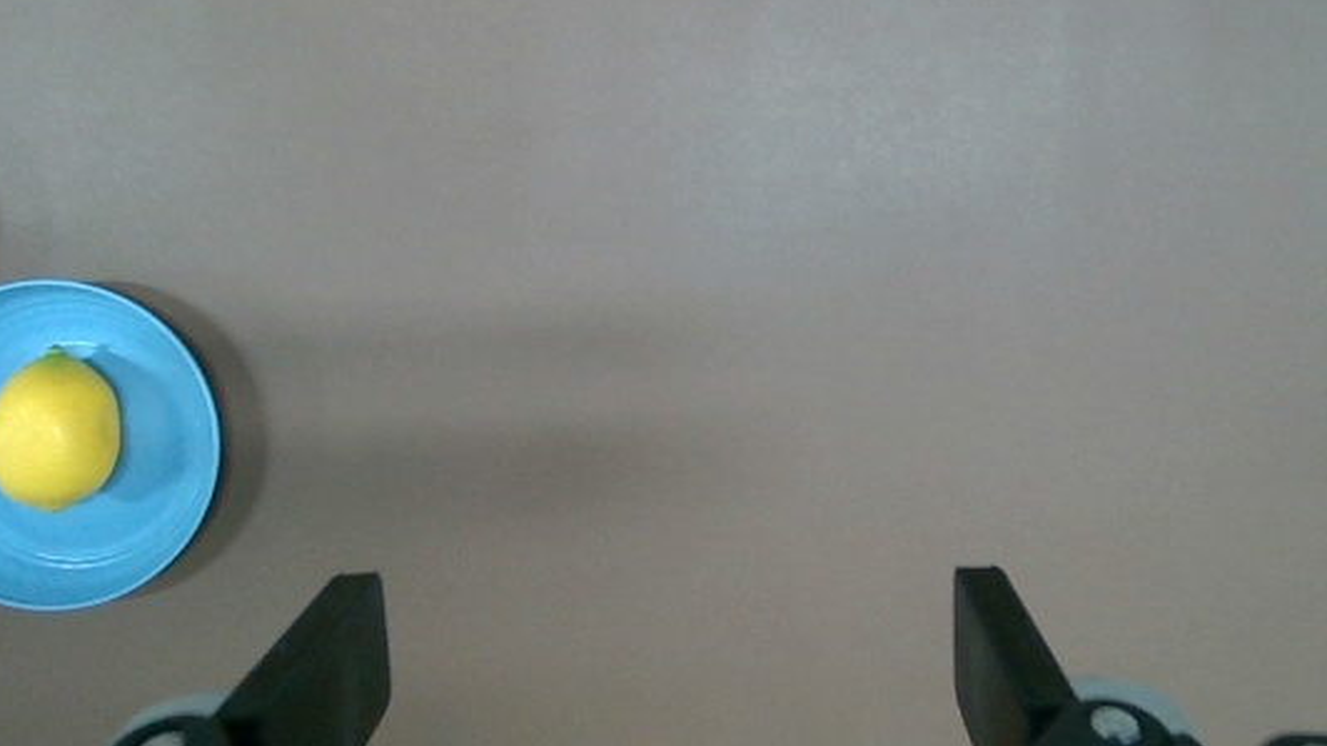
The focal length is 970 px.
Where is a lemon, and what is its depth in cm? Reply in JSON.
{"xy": [51, 440], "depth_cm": 53.4}
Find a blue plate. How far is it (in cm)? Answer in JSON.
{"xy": [23, 557], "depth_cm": 58.3}
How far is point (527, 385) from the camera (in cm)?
60.1
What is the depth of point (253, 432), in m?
0.598
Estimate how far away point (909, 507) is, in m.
0.610
